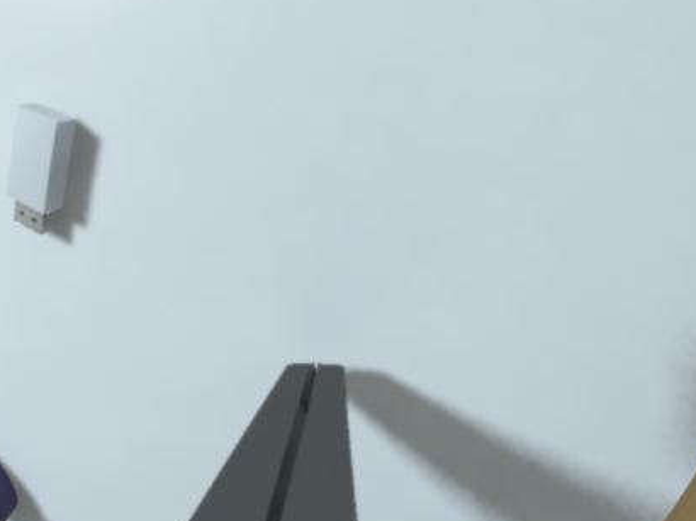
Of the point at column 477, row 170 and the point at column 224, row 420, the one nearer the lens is the point at column 477, row 170.
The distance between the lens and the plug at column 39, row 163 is 5 inches.
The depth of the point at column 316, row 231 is 5 inches.
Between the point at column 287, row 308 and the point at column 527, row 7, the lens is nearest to the point at column 527, row 7.
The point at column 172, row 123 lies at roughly 5 inches from the camera.
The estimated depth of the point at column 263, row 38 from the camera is 4 inches.
